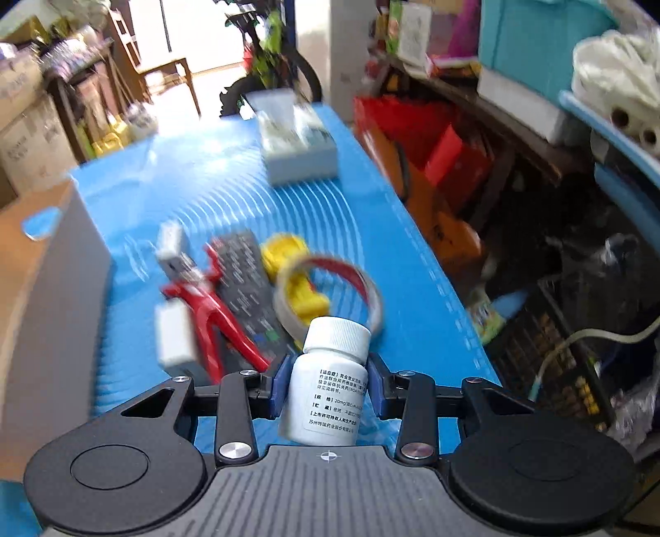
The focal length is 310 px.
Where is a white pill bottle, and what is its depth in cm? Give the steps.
Location: (326, 386)
Edges: (291, 375), (366, 389)
Apparent size = √((366 - 291)² + (389 - 375)²) = 76 px
Actual size ≈ 3.1 cm
Distance = focal length × actual size / apparent size = 310 × 3.1 / 76 = 12.6 cm
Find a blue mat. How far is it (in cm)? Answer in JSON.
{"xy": [231, 194], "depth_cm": 36.6}
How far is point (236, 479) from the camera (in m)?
0.049
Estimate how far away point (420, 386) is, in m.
0.088
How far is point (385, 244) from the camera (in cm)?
31.2
